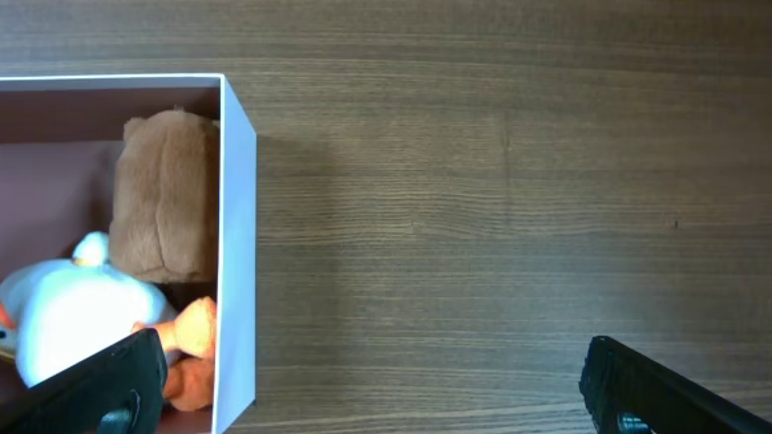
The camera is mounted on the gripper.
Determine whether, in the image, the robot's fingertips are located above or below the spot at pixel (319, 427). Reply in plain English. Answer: In the image, the robot's fingertips are above the spot at pixel (319, 427).
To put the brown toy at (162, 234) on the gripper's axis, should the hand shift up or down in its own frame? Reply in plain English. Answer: In the gripper's own frame, the vertical direction toward the brown toy at (162, 234) is down.
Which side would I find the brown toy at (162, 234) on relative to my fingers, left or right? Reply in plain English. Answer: The lateral correction needed for the brown toy at (162, 234) is to the left.
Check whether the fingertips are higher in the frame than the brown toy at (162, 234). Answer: No.
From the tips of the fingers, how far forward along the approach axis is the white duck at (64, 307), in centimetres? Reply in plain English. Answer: Along the tool axis, the white duck at (64, 307) sits beyond the tool tip by 11.4 cm.
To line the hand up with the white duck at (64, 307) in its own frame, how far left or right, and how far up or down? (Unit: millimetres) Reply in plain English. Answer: In the gripper frame, pointing the fingers straight at the white duck at (64, 307) calls for a shift of 174 mm to the left and 83 mm down.
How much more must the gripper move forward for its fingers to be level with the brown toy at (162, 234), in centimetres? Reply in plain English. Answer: Along where the gripper points, the separation between its tips and the brown toy at (162, 234) is 13.4 cm.
